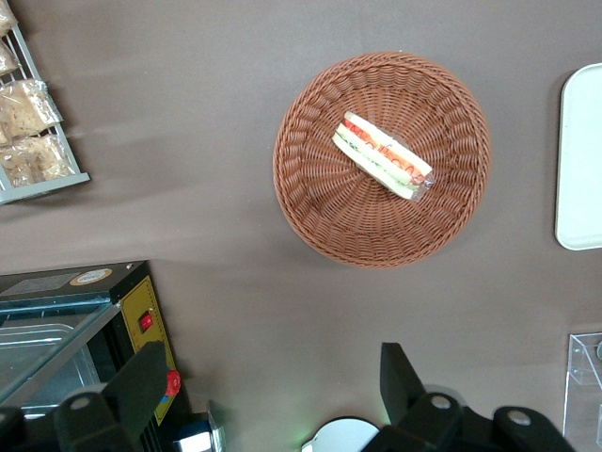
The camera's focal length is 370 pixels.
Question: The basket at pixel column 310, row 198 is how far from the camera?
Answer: About 0.558 m.

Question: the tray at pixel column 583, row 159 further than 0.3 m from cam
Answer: Yes.

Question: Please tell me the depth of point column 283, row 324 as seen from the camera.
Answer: About 0.646 m.

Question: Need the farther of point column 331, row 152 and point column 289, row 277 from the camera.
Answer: Point column 289, row 277.

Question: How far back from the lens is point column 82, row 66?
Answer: About 0.536 m.

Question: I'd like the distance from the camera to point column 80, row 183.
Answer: About 0.592 m.

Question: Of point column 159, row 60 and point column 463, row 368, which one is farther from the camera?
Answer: Point column 463, row 368.

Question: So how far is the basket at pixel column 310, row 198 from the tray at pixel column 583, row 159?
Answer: About 0.401 m.

